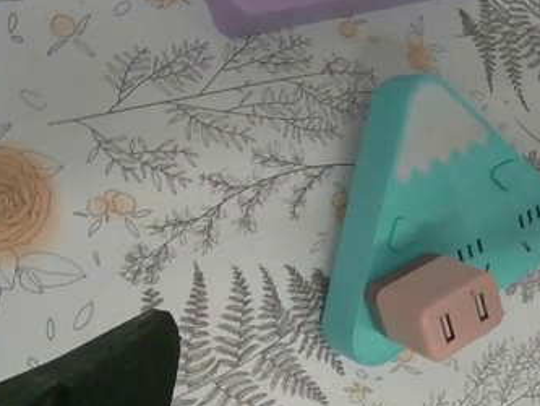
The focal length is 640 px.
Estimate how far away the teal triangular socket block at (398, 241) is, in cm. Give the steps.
Real span ≈ 12.2 cm
Endpoints: (322, 318), (501, 138)
Apparent span = √((501 − 322)² + (318 − 138)²) = 254 px
Distance = focal length × real span ÷ apparent span = 640 × 12.2 ÷ 254 = 30.7 cm
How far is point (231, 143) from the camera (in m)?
0.295
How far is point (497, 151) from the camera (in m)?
0.310
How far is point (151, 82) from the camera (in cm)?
28.0
